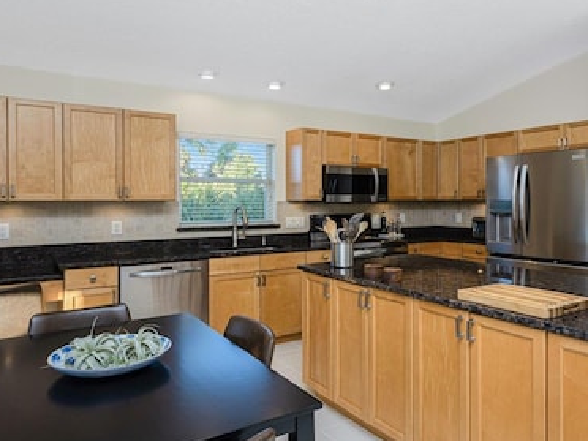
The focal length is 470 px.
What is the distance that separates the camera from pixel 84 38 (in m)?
3.52

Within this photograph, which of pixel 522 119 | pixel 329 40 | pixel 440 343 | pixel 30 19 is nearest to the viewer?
pixel 440 343

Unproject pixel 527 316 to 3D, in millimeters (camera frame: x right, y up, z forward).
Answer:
(870, -357, 1701)

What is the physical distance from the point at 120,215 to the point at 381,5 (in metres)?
2.79

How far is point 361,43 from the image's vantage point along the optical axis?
3.91 m

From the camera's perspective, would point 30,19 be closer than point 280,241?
Yes

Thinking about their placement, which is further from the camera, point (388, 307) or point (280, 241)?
point (280, 241)

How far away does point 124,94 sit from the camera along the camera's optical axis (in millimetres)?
4232

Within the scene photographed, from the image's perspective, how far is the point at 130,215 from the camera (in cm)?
433

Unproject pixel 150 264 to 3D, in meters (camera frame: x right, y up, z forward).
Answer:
(-1.11, -0.34, 3.86)

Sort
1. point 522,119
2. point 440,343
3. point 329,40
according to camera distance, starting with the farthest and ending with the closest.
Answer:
point 522,119, point 329,40, point 440,343

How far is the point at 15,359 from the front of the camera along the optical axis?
1895 mm

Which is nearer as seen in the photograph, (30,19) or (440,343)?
(440,343)

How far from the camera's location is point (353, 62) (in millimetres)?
4252

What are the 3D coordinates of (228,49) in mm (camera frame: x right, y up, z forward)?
(-519, 1392, 3849)

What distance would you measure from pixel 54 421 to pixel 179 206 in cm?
331

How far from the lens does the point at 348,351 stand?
2728 millimetres

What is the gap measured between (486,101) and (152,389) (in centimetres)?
511

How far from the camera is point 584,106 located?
4393 mm

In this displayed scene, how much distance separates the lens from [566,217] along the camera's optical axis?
3733 millimetres

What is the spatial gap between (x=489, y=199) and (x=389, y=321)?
8.50ft

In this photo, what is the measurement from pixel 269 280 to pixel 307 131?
157 cm

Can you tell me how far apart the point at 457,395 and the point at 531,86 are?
161 inches
